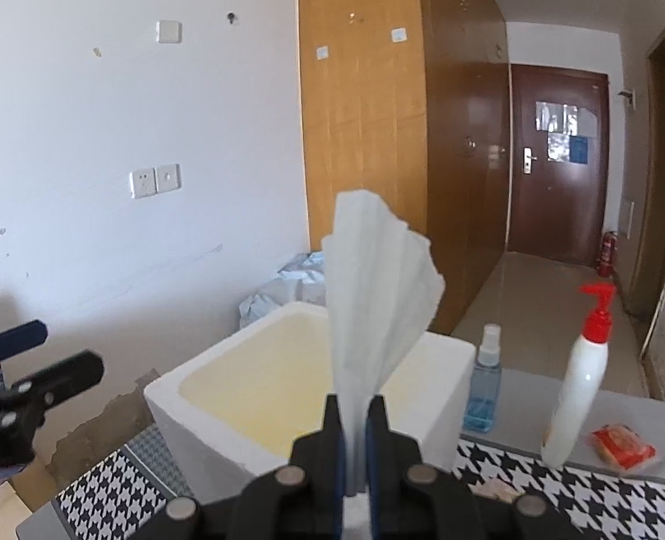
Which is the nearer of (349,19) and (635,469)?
(635,469)

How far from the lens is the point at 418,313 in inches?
5.33

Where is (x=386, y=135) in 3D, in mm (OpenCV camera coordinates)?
(206, -542, 1343)

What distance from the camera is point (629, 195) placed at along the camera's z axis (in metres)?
2.28

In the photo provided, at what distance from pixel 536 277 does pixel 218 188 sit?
8.868 feet

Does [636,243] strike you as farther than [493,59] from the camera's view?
No

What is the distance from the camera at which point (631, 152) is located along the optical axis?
2.19 meters

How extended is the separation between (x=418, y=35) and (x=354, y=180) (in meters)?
0.68

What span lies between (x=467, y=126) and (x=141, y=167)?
156.8 cm

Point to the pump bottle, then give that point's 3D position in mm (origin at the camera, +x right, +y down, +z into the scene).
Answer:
[583, 378], at (223, 90, 249)

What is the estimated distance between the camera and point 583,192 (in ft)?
9.37

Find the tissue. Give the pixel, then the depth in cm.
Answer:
(379, 297), 12.5 cm

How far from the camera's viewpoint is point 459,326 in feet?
6.77

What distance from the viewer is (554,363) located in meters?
1.59

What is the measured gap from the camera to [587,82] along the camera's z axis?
2473 mm

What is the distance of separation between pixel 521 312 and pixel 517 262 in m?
1.17

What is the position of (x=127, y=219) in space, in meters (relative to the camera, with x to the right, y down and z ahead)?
(-0.630, -0.172, 0.967)

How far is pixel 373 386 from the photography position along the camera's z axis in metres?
0.11

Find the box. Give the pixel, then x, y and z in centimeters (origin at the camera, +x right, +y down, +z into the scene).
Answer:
(260, 384), at (-6.3, 9.7, 29.0)
